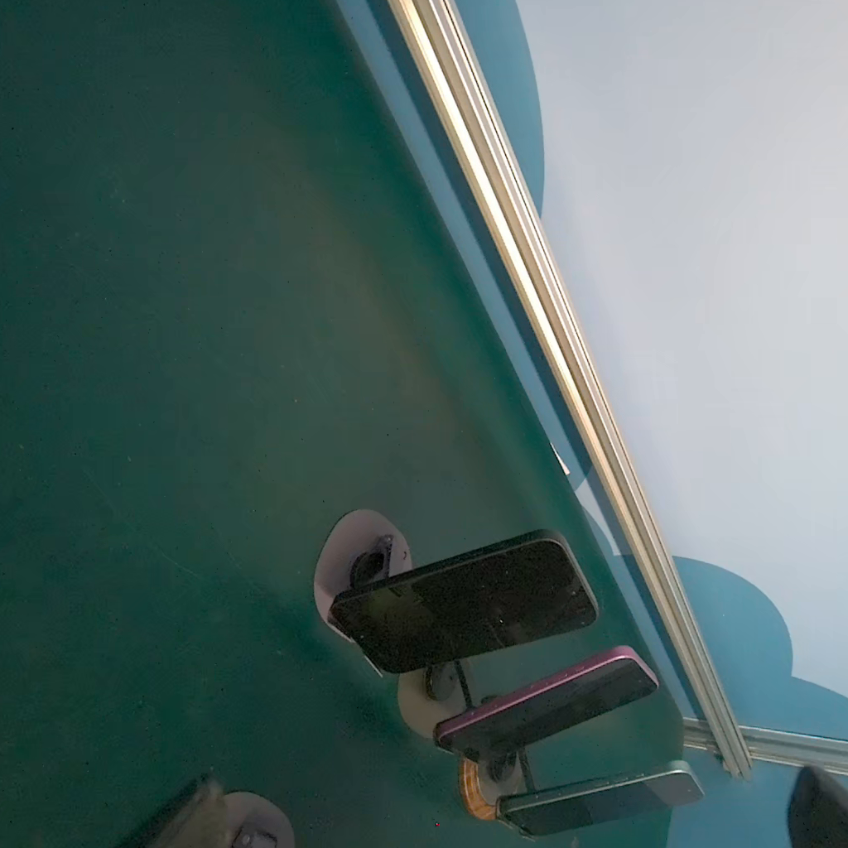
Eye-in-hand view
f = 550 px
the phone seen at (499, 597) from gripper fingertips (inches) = 8.2
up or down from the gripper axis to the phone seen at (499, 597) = down
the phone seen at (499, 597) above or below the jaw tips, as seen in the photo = above
